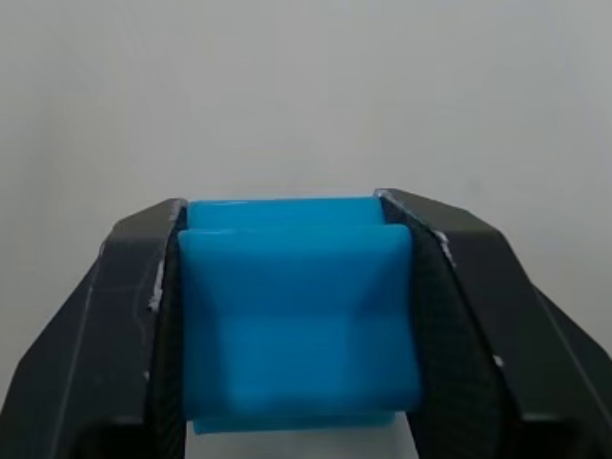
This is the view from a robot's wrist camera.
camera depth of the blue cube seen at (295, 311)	8.2 cm
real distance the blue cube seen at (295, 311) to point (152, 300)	2.2 cm
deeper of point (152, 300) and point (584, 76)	point (584, 76)
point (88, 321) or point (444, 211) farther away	point (444, 211)
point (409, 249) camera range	8.3 cm
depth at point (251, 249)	8.1 cm
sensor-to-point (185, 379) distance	8.0 cm
